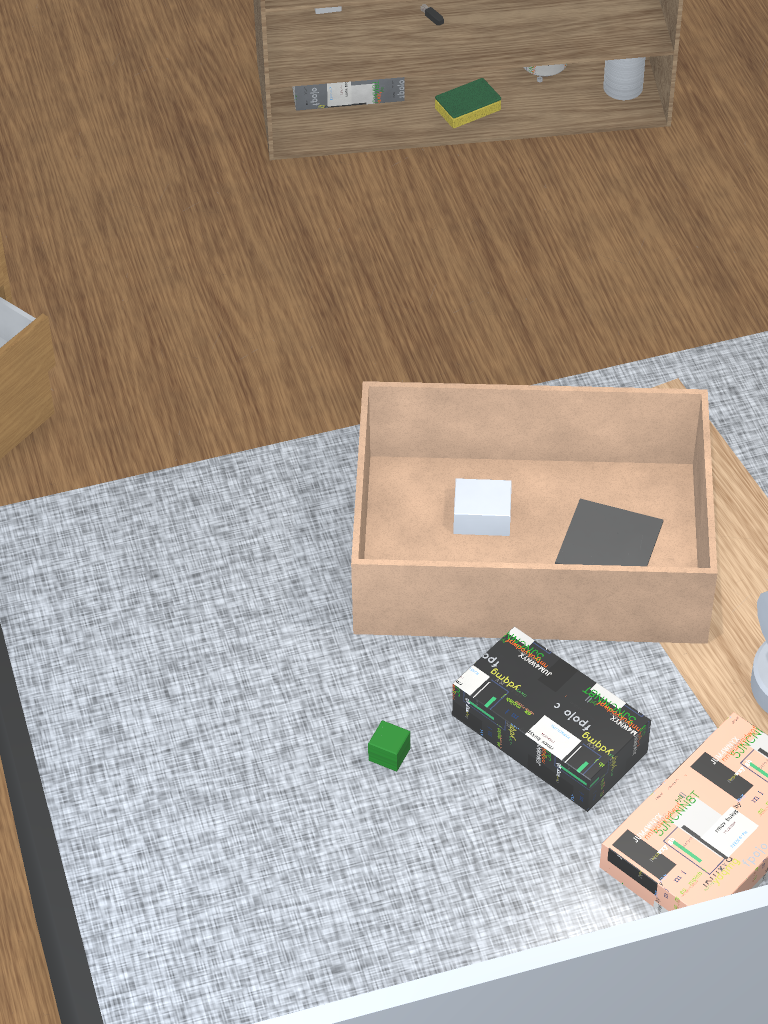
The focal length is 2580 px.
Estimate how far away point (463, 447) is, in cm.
292.5
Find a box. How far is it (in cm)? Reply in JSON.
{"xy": [551, 718], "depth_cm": 263.8}
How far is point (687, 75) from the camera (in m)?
4.693
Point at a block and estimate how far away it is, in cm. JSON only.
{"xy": [389, 745], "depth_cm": 264.9}
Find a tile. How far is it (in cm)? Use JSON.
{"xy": [608, 536], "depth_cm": 285.8}
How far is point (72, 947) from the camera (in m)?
2.335
